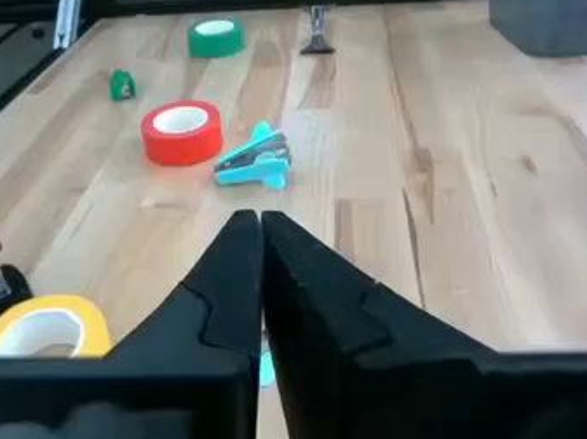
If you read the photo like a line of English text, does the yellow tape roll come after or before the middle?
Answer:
Before.
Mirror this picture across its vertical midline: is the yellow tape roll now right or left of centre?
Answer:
Right.
